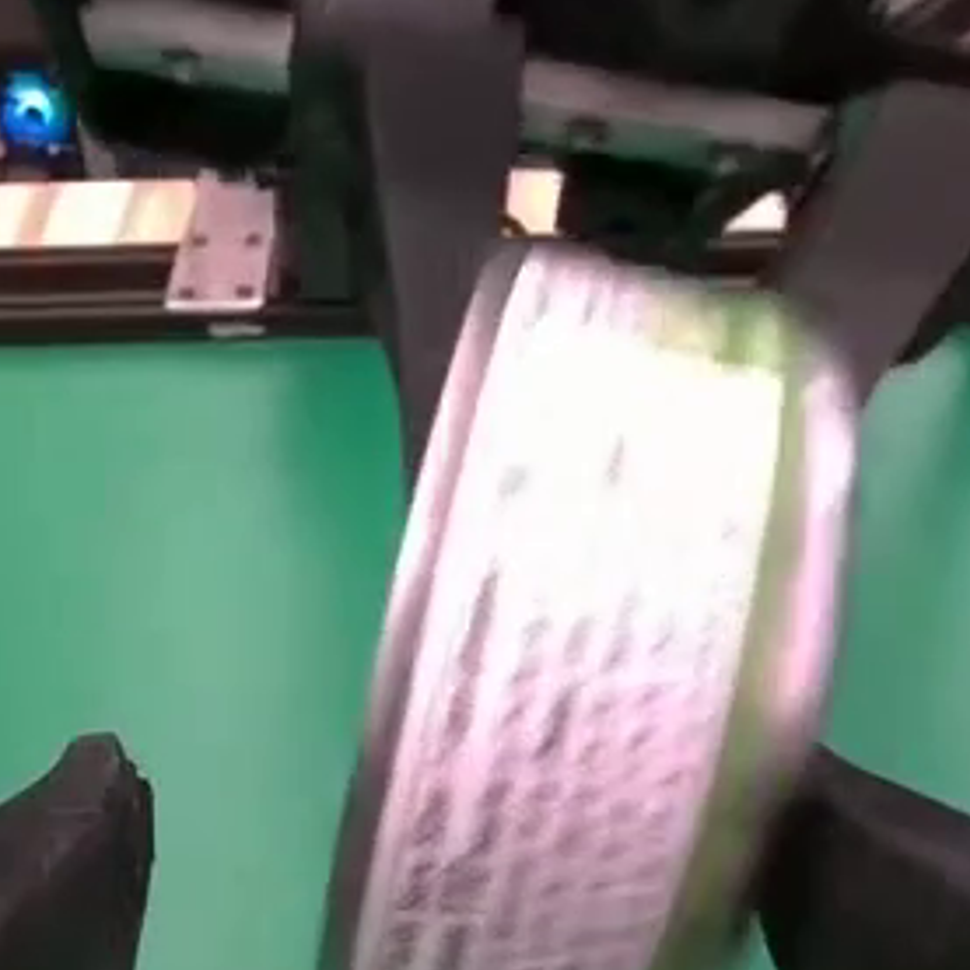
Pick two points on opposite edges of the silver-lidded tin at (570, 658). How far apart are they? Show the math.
True size ≈ 3.5 cm
Opposite edges: (388, 615), (817, 718)
Apparent size = √((817 - 388)² + (718 - 615)²) = 441 px
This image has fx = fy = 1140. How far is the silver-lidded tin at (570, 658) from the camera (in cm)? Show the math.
Depth = focal length · true size / apparent size = 1140 · 3.5 / 441 = 9.0 cm
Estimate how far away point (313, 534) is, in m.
0.490
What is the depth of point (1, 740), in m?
0.417
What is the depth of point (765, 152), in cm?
16.0
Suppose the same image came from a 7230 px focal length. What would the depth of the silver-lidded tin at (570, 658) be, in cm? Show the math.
Depth = focal length · true size / apparent size = 7230 · 3.5 / 441 = 57.4 cm
